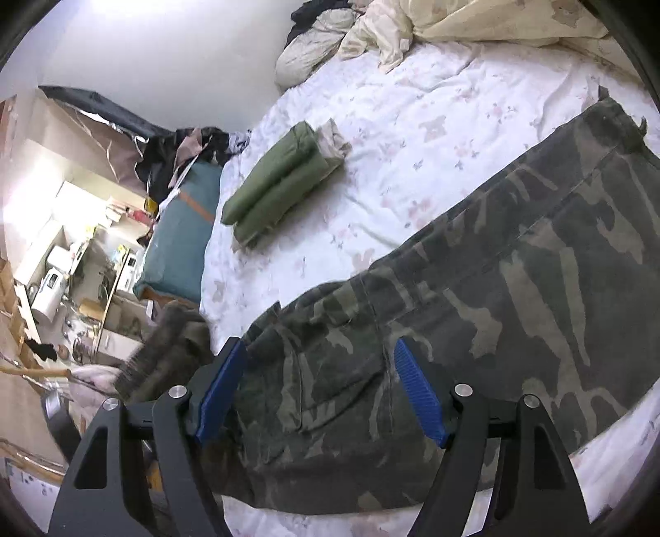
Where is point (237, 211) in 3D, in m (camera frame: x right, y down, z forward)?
(-0.170, -0.133, 0.495)

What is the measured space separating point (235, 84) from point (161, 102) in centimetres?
47.8

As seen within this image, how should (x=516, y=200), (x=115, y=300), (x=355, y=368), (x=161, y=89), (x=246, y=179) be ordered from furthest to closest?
(x=115, y=300), (x=161, y=89), (x=246, y=179), (x=355, y=368), (x=516, y=200)

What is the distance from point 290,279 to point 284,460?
30.4 cm

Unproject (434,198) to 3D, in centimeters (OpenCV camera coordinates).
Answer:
(14.7, -10.0, 29.6)

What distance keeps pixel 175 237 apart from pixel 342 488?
0.77 metres

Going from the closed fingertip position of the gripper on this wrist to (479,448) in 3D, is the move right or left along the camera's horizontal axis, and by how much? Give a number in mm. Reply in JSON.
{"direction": "right", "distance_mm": 42}

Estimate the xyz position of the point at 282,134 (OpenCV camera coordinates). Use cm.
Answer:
(-14.3, -52.8, 84.1)

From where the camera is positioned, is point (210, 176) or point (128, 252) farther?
point (128, 252)

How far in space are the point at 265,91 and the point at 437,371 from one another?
165.2cm

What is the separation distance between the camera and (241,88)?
1.16 meters

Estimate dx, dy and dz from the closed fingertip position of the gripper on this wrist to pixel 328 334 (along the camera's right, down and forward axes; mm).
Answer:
(8, 35, 179)

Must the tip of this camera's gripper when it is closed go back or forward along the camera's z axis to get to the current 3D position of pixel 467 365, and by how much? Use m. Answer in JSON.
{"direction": "forward", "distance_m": 0.064}

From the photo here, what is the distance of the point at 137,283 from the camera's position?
55.2 cm

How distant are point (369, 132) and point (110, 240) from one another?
3292mm

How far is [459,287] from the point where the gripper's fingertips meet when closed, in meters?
0.16

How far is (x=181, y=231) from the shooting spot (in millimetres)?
736

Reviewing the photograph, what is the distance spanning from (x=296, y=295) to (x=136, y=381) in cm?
28.5

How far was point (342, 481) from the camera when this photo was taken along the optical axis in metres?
0.22

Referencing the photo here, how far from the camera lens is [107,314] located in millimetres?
2010

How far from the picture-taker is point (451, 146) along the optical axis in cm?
29.5

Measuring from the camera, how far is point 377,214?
362mm

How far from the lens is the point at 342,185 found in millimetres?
448

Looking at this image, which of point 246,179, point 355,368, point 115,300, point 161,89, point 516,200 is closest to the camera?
point 516,200

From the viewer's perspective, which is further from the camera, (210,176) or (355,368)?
(210,176)

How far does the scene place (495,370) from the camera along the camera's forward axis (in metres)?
0.17

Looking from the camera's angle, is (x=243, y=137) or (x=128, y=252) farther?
(x=128, y=252)
